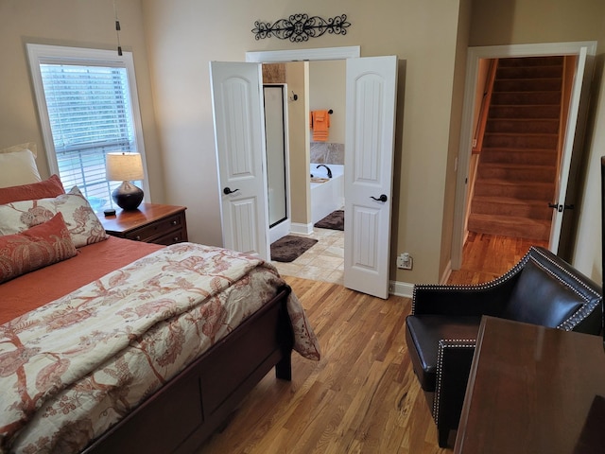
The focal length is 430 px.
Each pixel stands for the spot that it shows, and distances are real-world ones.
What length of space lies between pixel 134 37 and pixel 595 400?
4.43 m

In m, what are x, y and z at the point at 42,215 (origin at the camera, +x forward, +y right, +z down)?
(2.59, -1.59, -0.07)

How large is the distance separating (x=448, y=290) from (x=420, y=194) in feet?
3.99

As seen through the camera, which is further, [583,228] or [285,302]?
[583,228]

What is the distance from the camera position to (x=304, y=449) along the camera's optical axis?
215 cm

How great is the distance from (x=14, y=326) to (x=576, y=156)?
388cm

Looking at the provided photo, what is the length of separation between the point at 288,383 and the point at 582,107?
9.89ft

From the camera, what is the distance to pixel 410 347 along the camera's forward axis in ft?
7.70

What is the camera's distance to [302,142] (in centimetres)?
520

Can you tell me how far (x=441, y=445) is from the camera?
2.14 metres

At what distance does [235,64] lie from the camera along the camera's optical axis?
3705 millimetres

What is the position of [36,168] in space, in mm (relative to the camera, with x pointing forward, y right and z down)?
(3025, -1893, -414)

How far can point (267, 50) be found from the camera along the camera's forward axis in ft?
12.3

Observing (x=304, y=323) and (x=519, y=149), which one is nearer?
(x=304, y=323)

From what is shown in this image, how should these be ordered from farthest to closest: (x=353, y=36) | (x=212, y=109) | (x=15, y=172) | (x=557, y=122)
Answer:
(x=557, y=122), (x=212, y=109), (x=353, y=36), (x=15, y=172)

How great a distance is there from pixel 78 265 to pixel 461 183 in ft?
10.6

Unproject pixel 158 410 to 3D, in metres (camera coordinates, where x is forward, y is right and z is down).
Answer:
(1.68, -0.57, 0.73)

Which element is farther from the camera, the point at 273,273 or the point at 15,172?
the point at 15,172

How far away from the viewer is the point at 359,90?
3.35 metres

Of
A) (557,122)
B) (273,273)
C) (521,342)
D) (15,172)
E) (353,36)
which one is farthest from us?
(557,122)

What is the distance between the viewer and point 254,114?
3.97 metres

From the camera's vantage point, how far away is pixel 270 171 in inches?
203

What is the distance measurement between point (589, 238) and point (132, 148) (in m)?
3.92
